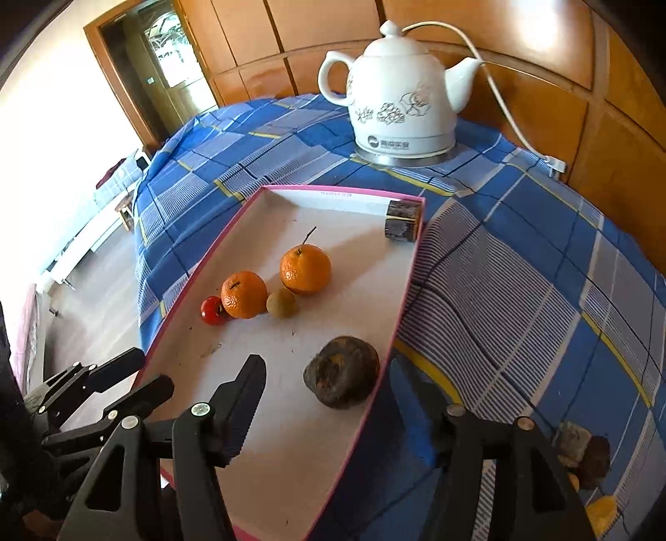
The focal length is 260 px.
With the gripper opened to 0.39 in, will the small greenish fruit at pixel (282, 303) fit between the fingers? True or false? false
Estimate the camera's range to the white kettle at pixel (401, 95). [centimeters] It's about 21.3 cm away.
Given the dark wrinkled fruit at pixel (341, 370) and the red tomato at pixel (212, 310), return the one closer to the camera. The nearer one is the dark wrinkled fruit.
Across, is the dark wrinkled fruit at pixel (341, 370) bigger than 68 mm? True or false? false
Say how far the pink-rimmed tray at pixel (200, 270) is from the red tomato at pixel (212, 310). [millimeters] Straight line: 52 mm.
